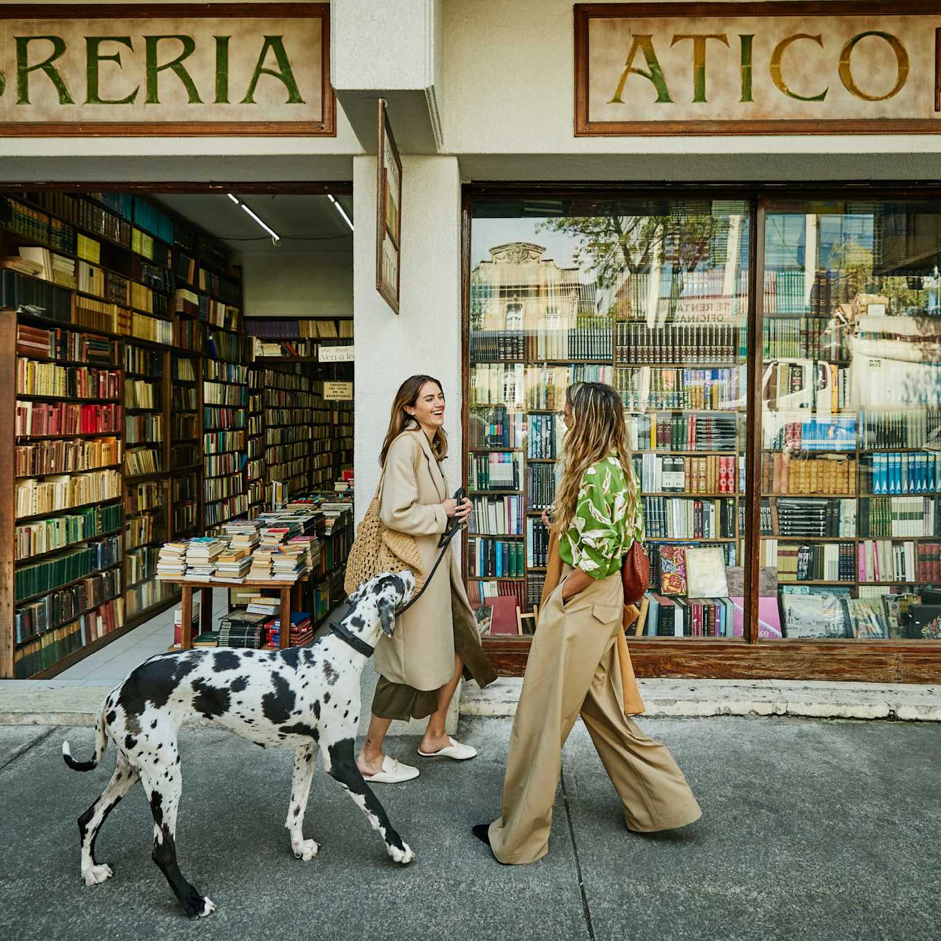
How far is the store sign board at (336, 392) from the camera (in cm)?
775.4
